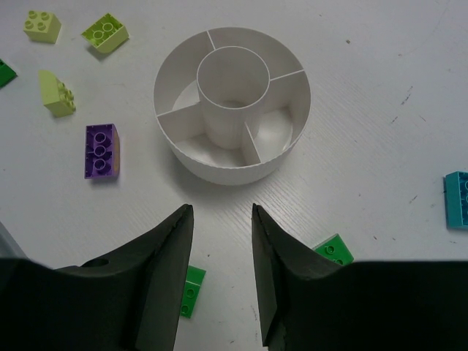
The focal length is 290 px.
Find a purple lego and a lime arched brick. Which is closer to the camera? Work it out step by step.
Purple lego: pixel (103, 144), depth: about 32.6 cm
Lime arched brick: pixel (107, 33), depth: about 36.4 cm
Comparison: 32.6 < 36.4
Closer: purple lego
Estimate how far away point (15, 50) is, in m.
0.375
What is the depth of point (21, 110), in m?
0.354
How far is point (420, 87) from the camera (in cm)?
38.0
